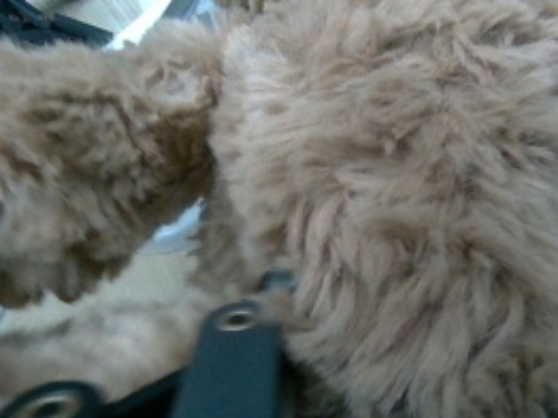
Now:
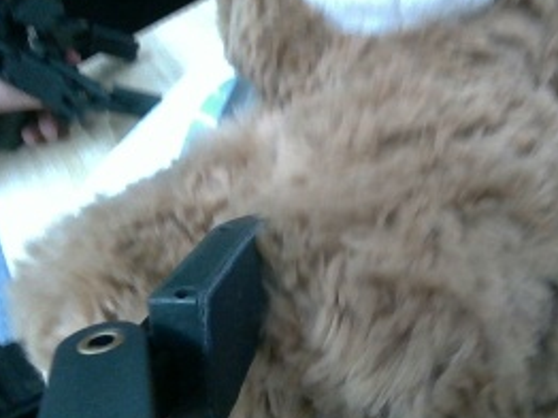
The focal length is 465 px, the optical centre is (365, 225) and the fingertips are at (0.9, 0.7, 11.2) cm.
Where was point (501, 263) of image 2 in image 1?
[497, 145]
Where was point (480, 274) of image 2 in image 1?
[474, 160]
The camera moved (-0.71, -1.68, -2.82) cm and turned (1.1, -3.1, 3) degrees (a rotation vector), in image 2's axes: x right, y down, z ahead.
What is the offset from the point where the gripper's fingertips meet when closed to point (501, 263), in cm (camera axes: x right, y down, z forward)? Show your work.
In image 1: (497, 145)
Lens distortion: small
Corrected for the turn = (497, 145) rotated by (-1.1, 3.1, -3) degrees = (520, 145)
Shift in y = 145 - 263 = -118 px
Pixels from centre = 145 - 225 = -80 px
Depth = (focal length · move down - pixels from centre · move ahead) / shift = (465 · (-1.68) - (-80) · (-2.82)) / (-118) = (-781.2 - 225.6) / (-118) = -1006.8 / (-118) = 8.5 cm
Right of the camera = (x - centre x) · depth / focal length = (501 - 365) · 8.5 / 465 = 2.5 cm
Down from the camera = (y - centre y) · depth / focal length = (263 - 225) · 8.5 / 465 = 0.7 cm
From the fingertips = (right, down, depth) - fingertips = (2.5, 0.7, 8.5) - (0.9, 0.7, 11.2) = (1.6, 0.0, -2.7) cm
If I closed now, would that point be between the fingertips? maybe
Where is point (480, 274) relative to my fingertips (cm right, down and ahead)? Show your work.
In image 1: (474, 160)
Lens distortion: small
Corrected for the turn = (474, 160) rotated by (-1.1, 3.1, -3) degrees = (497, 162)
Shift in y = 162 - 274 = -112 px
Pixels from centre = 162 - 225 = -63 px
Depth = (focal length · move down - pixels from centre · move ahead) / shift = (465 · (-1.68) - (-63) · (-2.82)) / (-112) = (-781.2 - 177.66) / (-112) = -958.86 / (-112) = 8.6 cm
Right of the camera = (x - centre x) · depth / focal length = (480 - 365) · 8.6 / 465 = 2.1 cm
Down from the camera = (y - centre y) · depth / focal length = (274 - 225) · 8.6 / 465 = 0.9 cm
From the fingertips = (right, down, depth) - fingertips = (2.1, 0.9, 8.6) - (0.9, 0.7, 11.2) = (1.2, 0.2, -2.6) cm
If I closed now, would that point be between the fingertips? maybe
